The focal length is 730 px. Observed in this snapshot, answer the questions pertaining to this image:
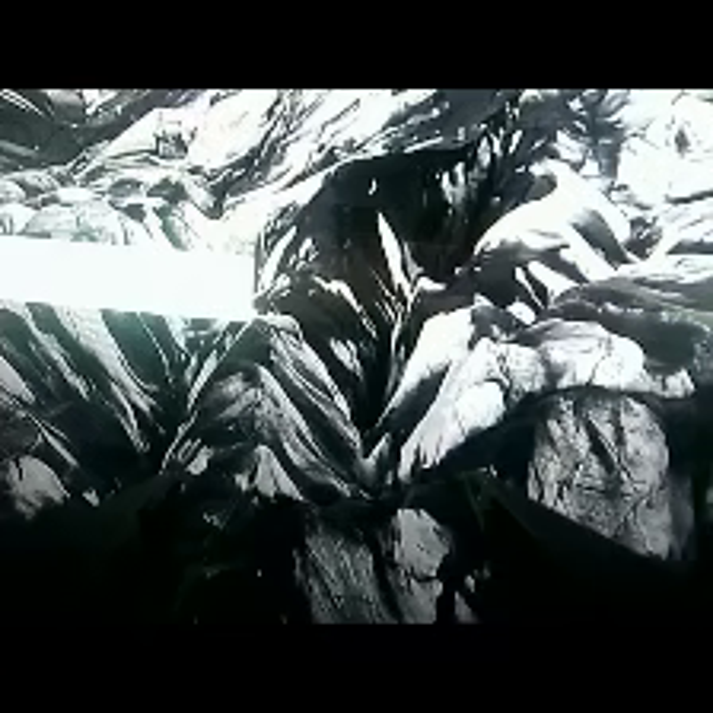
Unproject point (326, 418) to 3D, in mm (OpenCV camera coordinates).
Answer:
(7, 10, 316)

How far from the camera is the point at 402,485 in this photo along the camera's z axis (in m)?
0.32

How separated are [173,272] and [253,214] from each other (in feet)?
0.14

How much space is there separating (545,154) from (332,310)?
0.326ft

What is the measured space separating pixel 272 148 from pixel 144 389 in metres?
0.12

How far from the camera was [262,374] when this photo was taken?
314 mm

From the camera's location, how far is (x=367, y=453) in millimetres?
318

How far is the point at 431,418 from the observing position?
30.9 centimetres

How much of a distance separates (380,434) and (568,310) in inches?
3.59

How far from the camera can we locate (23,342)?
0.33m

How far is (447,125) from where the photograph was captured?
0.889 feet

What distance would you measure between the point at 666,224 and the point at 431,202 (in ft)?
0.28

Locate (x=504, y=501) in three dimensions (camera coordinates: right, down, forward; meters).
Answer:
(0.049, 0.026, 0.182)

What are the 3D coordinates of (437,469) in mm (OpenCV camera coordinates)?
(55, 32, 316)

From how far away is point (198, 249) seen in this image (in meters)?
0.30

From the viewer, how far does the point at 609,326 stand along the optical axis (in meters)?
0.29

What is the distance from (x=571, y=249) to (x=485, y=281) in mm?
34

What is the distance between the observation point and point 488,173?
0.27 metres
